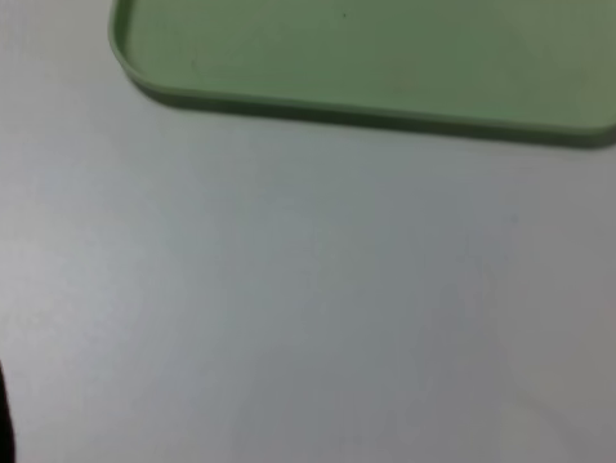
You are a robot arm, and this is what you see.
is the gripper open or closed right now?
can't tell from this view
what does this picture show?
a green tray with a raised rim sits at the top of a plain pale grey surface, with a bit of something dark at the left edge.
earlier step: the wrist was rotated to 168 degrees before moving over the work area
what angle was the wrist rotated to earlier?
168 degrees
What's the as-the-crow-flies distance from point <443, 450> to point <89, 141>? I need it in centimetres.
21.0 centimeters
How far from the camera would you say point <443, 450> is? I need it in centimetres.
33.0 centimeters
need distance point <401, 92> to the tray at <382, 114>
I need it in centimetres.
1.9 centimeters
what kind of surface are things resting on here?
it's a smooth, plain light grey surface, like a tabletop.
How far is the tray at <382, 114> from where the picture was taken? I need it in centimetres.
37.0 centimeters
